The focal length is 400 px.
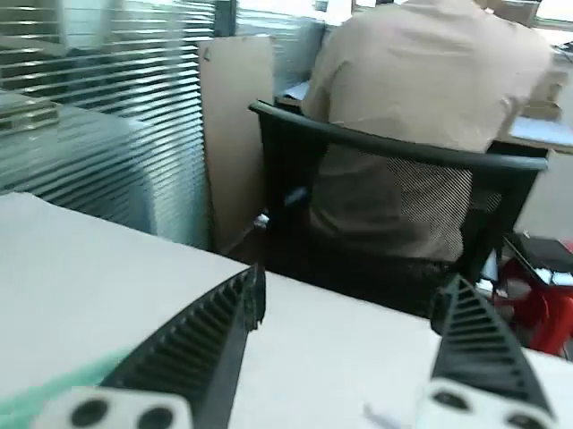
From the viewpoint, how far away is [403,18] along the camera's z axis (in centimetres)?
79.0

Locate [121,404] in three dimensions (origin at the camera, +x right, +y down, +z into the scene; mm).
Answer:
(-31, 34, 73)

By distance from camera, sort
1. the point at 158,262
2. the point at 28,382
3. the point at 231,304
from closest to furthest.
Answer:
the point at 231,304 < the point at 28,382 < the point at 158,262

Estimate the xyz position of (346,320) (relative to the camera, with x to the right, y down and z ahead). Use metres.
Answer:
(0.067, 0.139, 0.532)

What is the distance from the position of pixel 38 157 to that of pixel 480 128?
2.968 feet

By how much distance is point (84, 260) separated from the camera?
59.3 centimetres

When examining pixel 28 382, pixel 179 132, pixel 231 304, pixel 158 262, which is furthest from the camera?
pixel 179 132

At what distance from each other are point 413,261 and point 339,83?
1.365 ft

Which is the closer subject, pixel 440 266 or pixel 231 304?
pixel 231 304

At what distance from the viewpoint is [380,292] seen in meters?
0.859

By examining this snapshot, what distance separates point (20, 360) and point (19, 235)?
0.897 ft

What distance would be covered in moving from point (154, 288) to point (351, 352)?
0.909ft

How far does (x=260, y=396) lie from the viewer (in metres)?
0.420

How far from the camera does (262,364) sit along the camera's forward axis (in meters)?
0.456

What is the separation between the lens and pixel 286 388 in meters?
0.432

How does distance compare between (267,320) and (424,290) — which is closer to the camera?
(267,320)

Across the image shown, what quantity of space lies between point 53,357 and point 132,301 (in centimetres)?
11.0

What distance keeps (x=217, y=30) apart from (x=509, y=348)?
1329 mm

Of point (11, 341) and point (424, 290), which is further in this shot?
point (424, 290)

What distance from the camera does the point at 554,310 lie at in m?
1.236

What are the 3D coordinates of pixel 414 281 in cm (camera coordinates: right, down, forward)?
(25.2, 14.0, 85.6)

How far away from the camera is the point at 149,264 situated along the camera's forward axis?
0.601m

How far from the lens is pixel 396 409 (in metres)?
0.420
